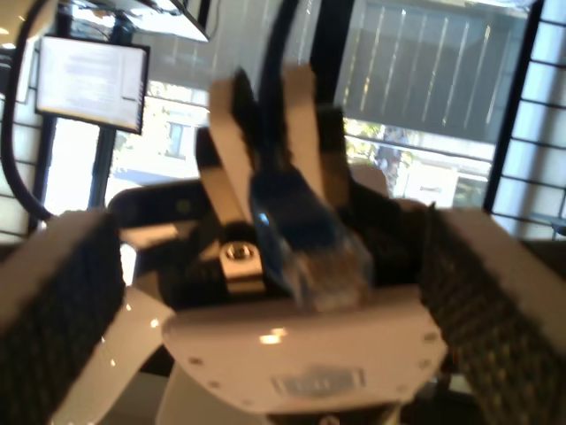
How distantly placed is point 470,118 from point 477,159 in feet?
0.67

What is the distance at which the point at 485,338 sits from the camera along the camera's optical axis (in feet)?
0.33

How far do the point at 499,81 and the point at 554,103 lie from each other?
0.27 meters

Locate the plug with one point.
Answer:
[309,252]

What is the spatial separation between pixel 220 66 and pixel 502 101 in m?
1.43

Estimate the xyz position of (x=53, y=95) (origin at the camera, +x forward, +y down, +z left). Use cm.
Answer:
(230.6, -51.2, 96.5)

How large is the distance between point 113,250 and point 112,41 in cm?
237.9

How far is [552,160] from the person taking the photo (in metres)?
2.42

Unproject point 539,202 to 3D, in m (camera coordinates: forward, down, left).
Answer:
(2.454, -0.061, -1.170)

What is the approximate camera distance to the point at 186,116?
294.9 centimetres

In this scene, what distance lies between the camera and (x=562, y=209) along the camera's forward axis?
243.6cm

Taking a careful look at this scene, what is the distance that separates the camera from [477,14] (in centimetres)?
254.4

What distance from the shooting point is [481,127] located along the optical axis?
2.58 metres

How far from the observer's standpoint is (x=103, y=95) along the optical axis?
223.8 centimetres

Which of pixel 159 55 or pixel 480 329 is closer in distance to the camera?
pixel 480 329

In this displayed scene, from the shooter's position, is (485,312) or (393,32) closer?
(485,312)

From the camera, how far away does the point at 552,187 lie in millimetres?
2439
